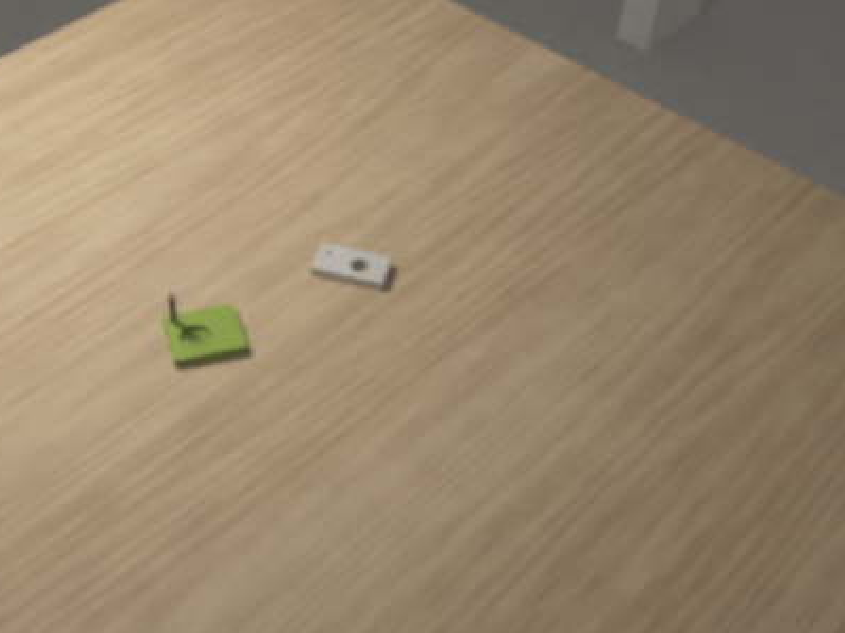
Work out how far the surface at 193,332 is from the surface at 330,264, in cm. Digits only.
15.8
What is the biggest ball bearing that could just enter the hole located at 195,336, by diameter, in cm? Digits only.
3.0
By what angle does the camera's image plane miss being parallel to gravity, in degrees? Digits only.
45
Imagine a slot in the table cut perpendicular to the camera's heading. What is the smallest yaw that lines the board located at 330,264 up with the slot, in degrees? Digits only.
13
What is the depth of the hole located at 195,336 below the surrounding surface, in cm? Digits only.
0.6
